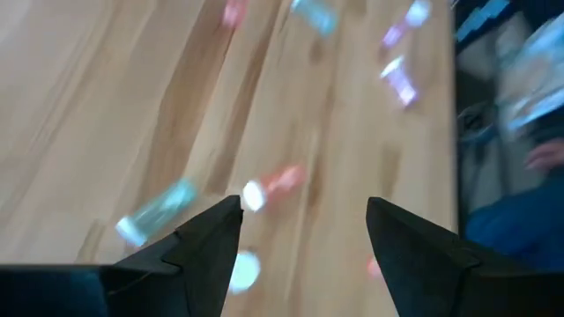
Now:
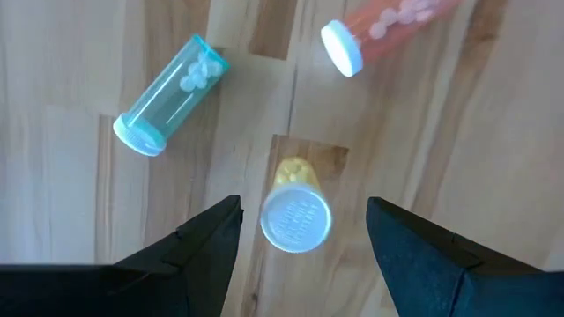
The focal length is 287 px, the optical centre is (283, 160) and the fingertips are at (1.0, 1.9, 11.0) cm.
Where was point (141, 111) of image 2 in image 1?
[134, 220]
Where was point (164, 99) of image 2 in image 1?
[152, 214]
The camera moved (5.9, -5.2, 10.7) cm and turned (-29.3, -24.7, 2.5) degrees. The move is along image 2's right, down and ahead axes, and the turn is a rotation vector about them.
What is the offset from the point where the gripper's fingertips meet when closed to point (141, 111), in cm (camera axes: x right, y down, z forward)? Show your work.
In image 1: (134, 220)
Lens distortion: small
With the camera's turn undone = (134, 220) rotated by (29.3, 24.7, -2.5) degrees = (269, 72)
Disparity in x = 269 - 141 = 128 px
Pixels from centre = 269 - 283 = -14 px
Depth = (focal length * move right - pixels from centre * move ahead) / disparity = (287 * 5.9 - (-14) * 10.7) / 128 = (1693.3 - (-149.8)) / 128 = 1843.1 / 128 = 14.4 cm
Right of the camera = (x - centre x) * depth / focal length = (141 - 283) * 14.4 / 287 = -7.1 cm
Down from the camera = (y - centre y) * depth / focal length = (111 - 160) * 14.4 / 287 = -2.5 cm
Offset = (right, down, depth) - fingertips = (-7.1, -2.5, 14.4) - (1.0, 1.9, 11.0) = (-8.1, -4.4, 3.4) cm
If I closed now, would that point be between the fingertips? no
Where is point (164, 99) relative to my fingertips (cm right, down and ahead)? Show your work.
In image 1: (152, 214)
Lens distortion: small
With the camera's turn undone = (152, 214) rotated by (29.3, 24.7, -2.5) degrees = (283, 66)
Disparity in x = 283 - 164 = 119 px
Pixels from centre = 283 - 283 = 0 px
Depth = (focal length * move right - pixels from centre * move ahead) / disparity = (287 * 5.9 - 0 * 10.7) / 119 = (1693.3 - 0) / 119 = 1693.3 / 119 = 14.2 cm
Right of the camera = (x - centre x) * depth / focal length = (164 - 283) * 14.2 / 287 = -5.9 cm
Down from the camera = (y - centre y) * depth / focal length = (99 - 160) * 14.2 / 287 = -3.0 cm
Offset = (right, down, depth) - fingertips = (-5.9, -3.0, 14.2) - (1.0, 1.9, 11.0) = (-6.9, -4.9, 3.2) cm
If I closed now, would that point be between the fingertips? no
